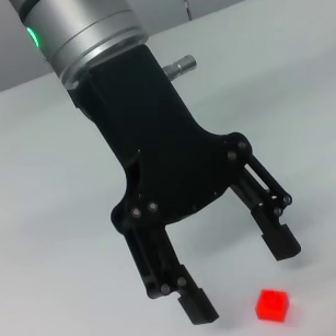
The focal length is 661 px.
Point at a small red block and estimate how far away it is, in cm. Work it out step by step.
Location: (270, 307)
Opposite edges: (269, 321), (274, 290)
Span in the image = sqrt((274 - 269)^2 + (321 - 290)^2) = 31 px
Physical span ≈ 1.8 cm
Depth = focal length * physical span / span in the image = 661 * 1.8 / 31 = 38.4 cm
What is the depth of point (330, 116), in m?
0.533
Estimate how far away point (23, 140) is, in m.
0.648
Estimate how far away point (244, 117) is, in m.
0.567
